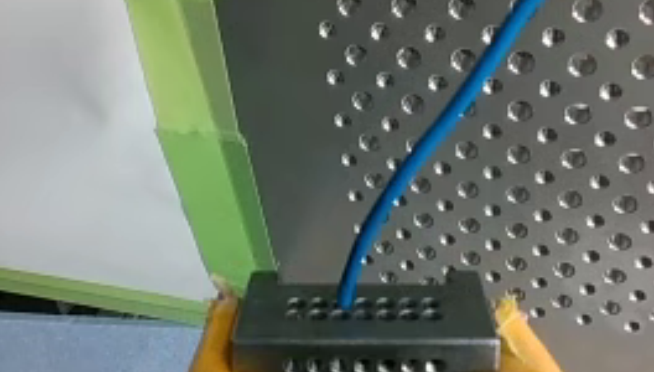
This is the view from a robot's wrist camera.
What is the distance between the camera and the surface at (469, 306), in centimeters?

Its depth is about 11.8 centimeters.

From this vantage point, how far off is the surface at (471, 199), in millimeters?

I'd say 310 millimeters.

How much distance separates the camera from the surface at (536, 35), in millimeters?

I'd say 254 millimeters.

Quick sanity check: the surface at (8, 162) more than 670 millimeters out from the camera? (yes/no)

no

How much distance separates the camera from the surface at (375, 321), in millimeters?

116 millimeters.

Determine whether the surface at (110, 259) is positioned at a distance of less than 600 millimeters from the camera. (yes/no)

yes

